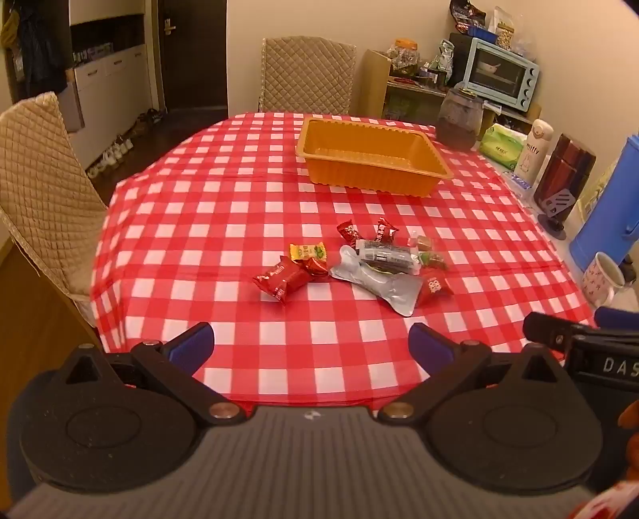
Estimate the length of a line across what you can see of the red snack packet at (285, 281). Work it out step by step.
True size ≈ 3.6 cm
Edges: (273, 267), (293, 291)
Size in the image = √((293 − 273)² + (291 − 267)²) = 31 px
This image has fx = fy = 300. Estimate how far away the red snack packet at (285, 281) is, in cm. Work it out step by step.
Depth = focal length × true size / size in the image = 300 × 3.6 / 31 = 34.8 cm
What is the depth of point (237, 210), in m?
0.459
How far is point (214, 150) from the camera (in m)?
0.603
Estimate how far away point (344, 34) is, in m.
1.234
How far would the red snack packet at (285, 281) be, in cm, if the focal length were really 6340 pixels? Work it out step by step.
Depth = focal length × true size / size in the image = 6340 × 3.6 / 31 = 736.3 cm
